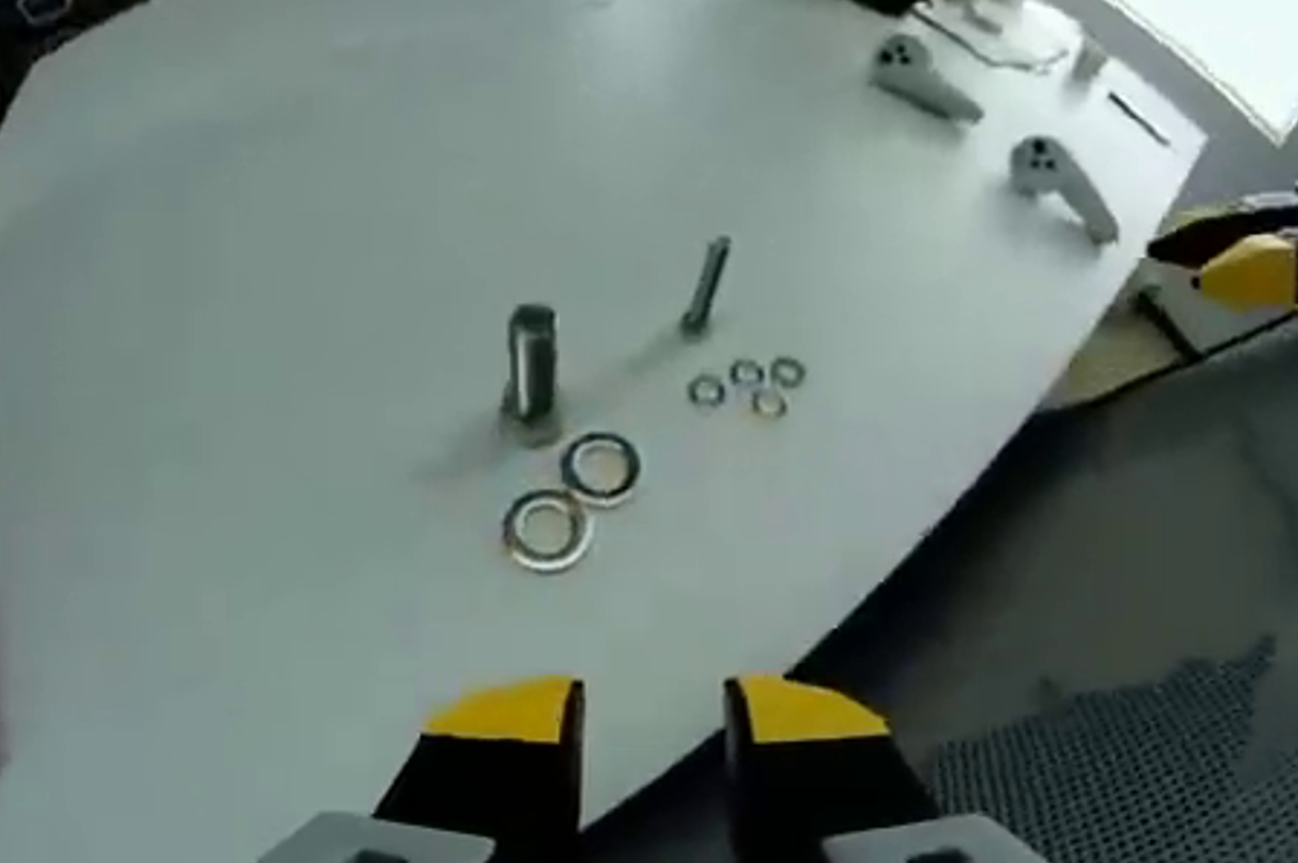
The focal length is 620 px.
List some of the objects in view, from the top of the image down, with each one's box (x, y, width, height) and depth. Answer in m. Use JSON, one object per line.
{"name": "white game controller", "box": [872, 32, 113, 93], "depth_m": 0.523}
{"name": "white game controller", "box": [1011, 136, 107, 107], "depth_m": 0.463}
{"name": "small metal bolt", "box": [678, 237, 52, 102], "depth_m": 0.276}

